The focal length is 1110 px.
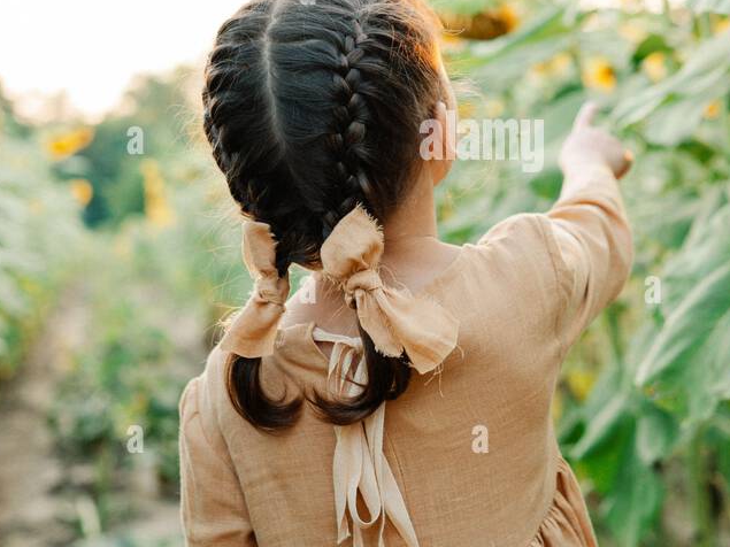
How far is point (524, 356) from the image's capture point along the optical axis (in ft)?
3.56

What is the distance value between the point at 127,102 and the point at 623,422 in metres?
10.1

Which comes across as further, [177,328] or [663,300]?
[177,328]

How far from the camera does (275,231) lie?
3.48 feet

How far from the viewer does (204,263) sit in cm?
541

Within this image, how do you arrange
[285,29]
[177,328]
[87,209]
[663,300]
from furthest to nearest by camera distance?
[87,209] → [177,328] → [663,300] → [285,29]

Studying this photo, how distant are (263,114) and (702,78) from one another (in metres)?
0.66

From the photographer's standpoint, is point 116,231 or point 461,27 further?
point 116,231

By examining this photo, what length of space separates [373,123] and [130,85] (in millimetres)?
9539

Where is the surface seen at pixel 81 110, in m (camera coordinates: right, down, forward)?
(-2.08, -1.21, 8.37)

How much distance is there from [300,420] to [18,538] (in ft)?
8.18

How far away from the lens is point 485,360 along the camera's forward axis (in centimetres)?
107

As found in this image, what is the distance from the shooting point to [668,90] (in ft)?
4.58

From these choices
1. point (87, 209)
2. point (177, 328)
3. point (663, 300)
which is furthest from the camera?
point (87, 209)

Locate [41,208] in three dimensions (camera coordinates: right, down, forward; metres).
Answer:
(-1.91, -0.40, 6.83)

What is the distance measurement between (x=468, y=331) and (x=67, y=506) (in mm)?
2741

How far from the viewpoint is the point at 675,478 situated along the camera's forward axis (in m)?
2.78

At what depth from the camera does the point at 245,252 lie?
1.02 m

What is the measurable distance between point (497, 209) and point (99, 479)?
6.75 ft

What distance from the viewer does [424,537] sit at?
43.4 inches

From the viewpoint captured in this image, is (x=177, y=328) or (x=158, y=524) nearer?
(x=158, y=524)

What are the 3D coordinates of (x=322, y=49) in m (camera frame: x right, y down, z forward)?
(-0.04, -0.20, 1.01)

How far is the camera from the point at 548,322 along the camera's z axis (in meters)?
1.10
